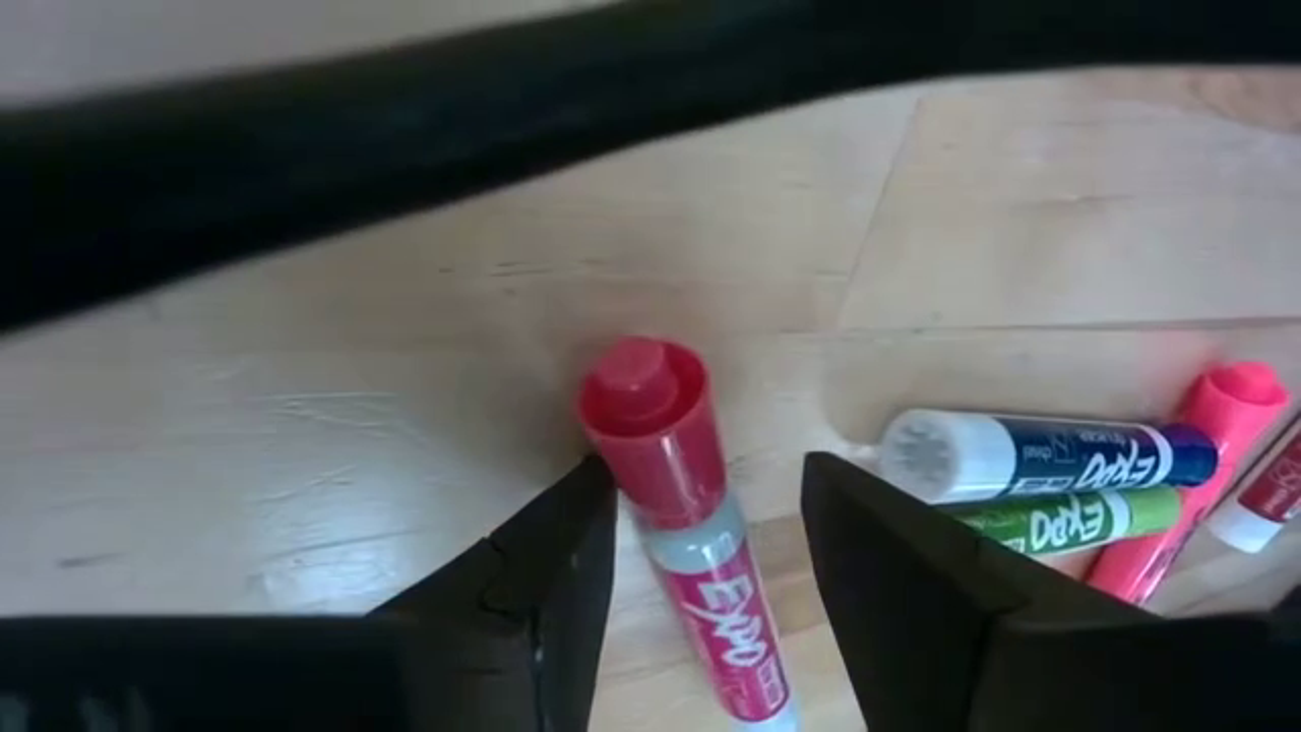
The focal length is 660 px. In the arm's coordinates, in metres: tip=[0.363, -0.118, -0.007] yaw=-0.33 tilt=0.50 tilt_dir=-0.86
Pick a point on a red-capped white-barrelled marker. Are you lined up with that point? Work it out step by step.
Red-capped white-barrelled marker: pixel (686, 547)
Where the gripper would land: (715, 487)
Gap right in the image: about -0.011 m
Gap up in the image: about 0.001 m
Image right, in the arm's axes = (cos(yaw), sin(yaw)) = (cos(-0.33), sin(-0.33)) = (0.946, -0.324)
Image up, in the arm's axes = (-sin(yaw), cos(yaw)) = (0.324, 0.946)
Move = gap right * image right + gap up * image up = -0.011 * (0.946, -0.324) + 0.001 * (0.324, 0.946) = (-0.010, 0.005) m
New position = tip + move = (0.363, -0.118) + (-0.010, 0.005) = (0.353, -0.113) m
Distance to move = sqrt((-0.010)^2 + 0.005^2) = 0.011 m
Lined up (within 0.02 m)? 0.011 < 0.02, so yes
